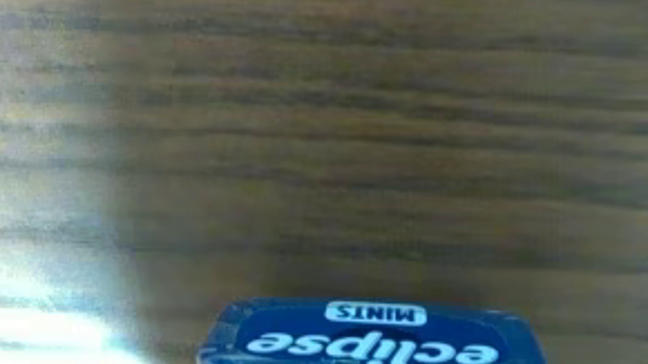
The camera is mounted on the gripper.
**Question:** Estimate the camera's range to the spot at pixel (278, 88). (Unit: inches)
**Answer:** 3.8 in

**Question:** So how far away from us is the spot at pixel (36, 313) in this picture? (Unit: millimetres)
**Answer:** 107 mm

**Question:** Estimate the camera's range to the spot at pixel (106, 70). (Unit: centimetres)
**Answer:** 9.8 cm

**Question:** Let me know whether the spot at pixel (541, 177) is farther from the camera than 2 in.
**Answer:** yes

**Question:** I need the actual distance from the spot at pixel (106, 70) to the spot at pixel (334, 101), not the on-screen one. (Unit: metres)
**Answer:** 0.030 m

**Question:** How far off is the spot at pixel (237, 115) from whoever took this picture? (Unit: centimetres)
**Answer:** 9.8 cm

